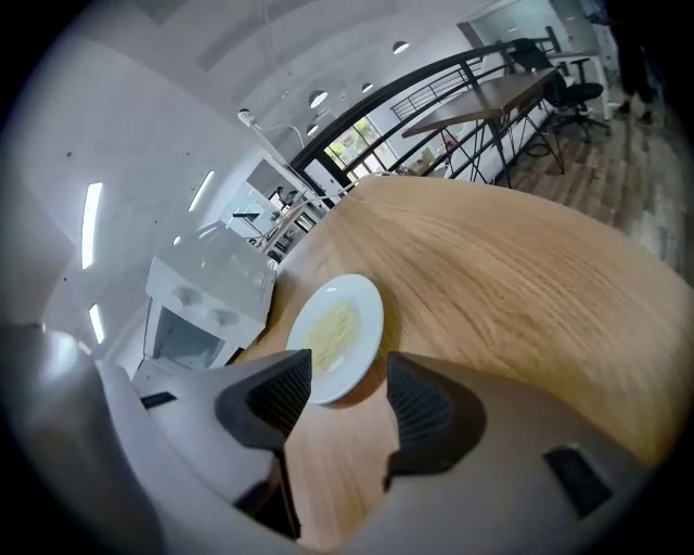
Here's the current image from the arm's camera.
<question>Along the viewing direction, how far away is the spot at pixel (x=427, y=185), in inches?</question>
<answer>9.0 inches</answer>
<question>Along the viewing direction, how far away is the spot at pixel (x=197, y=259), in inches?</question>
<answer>10.2 inches</answer>
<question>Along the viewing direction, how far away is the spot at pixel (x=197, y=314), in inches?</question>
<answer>9.5 inches</answer>
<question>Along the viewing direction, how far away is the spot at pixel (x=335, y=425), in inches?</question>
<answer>4.6 inches</answer>
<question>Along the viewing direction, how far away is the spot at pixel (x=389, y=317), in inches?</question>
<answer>5.9 inches</answer>
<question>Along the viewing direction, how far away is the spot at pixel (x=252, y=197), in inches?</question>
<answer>165.2 inches</answer>
